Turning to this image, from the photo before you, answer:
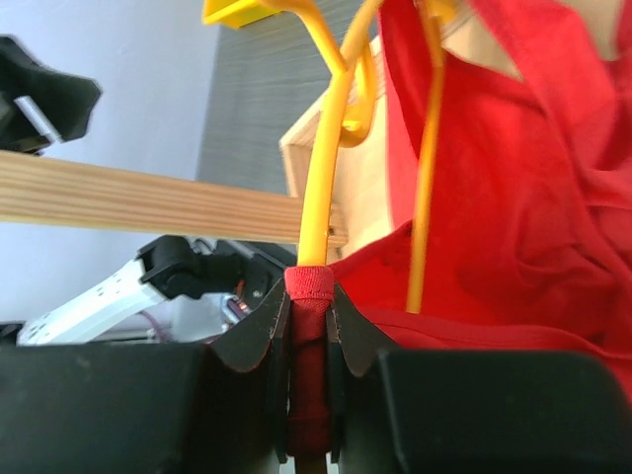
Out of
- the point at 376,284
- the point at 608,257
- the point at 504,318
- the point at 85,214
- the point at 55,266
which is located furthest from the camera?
the point at 55,266

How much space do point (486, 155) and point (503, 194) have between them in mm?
29

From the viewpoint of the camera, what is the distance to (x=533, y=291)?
0.249 meters

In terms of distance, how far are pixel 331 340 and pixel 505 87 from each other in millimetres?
258

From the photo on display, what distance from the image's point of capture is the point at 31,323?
54.6cm

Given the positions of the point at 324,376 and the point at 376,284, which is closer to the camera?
the point at 324,376

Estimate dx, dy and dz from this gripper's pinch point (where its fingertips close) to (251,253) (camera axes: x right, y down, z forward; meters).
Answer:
(-0.102, 0.008, 0.462)

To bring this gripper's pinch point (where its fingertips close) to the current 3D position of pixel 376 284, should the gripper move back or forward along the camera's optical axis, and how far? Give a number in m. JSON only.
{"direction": "forward", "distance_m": 0.049}

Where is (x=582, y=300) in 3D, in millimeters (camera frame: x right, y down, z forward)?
(160, 39, 232)

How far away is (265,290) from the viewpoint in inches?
22.31

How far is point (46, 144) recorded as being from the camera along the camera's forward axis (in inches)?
13.51

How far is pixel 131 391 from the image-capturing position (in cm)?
3.1

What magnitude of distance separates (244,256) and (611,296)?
0.491 metres

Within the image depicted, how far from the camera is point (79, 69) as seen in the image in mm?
692

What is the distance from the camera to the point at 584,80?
23.4 centimetres

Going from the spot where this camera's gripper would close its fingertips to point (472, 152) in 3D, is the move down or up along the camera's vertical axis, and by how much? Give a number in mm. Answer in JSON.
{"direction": "up", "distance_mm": 75}

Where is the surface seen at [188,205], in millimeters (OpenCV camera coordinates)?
(-109, -26, 326)

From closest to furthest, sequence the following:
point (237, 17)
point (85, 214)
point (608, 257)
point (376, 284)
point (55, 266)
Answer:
point (376, 284), point (608, 257), point (85, 214), point (237, 17), point (55, 266)

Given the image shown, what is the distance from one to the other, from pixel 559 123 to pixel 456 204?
8.1cm

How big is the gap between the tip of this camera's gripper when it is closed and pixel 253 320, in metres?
0.055

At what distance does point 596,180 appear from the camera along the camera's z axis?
22.9cm

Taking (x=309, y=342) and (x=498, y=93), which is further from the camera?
(x=498, y=93)

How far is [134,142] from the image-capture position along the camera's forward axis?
2.533ft

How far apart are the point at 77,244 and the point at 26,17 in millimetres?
401

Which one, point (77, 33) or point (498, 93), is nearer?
point (498, 93)

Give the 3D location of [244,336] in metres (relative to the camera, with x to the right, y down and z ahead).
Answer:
(-0.016, 0.022, 0.085)

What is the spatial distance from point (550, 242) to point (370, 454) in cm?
25.3
